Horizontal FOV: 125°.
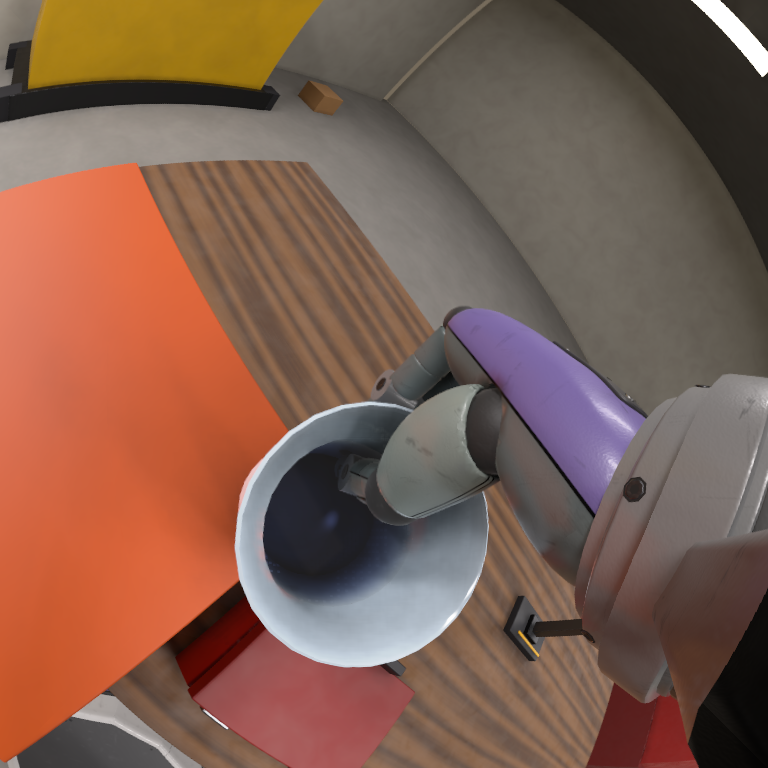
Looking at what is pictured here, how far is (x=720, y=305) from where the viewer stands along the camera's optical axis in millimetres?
3437

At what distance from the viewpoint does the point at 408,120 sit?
193.97 inches

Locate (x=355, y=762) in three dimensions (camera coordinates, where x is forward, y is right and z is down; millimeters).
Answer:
(196, -27, 360)

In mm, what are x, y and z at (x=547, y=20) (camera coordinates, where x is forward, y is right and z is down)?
(2876, 2487, -5529)

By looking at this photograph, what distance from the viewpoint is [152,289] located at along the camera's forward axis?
0.19 metres

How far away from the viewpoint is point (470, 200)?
15.039 ft

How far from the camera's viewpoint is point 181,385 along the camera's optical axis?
0.18 m

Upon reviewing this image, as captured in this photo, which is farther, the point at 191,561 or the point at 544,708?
the point at 544,708

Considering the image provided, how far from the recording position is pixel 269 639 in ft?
0.74

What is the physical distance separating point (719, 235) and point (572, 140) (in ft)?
8.45

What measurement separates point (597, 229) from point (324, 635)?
5.67 meters

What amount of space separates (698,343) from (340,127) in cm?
571.2

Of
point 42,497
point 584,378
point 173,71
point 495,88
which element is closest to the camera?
point 584,378

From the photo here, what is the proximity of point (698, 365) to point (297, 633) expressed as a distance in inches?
247.17

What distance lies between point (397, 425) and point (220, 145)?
2.54 metres

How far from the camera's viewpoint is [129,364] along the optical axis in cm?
16.4

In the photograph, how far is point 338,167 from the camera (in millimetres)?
2562

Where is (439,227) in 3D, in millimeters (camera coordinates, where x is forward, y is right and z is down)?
(3270, 555, -1565)

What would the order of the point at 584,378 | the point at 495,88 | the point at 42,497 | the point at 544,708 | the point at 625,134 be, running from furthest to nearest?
the point at 495,88, the point at 625,134, the point at 544,708, the point at 42,497, the point at 584,378

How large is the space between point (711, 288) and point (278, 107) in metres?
5.95

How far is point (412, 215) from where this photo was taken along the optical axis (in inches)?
117.85

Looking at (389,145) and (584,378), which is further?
(389,145)

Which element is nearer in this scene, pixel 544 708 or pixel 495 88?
pixel 544 708
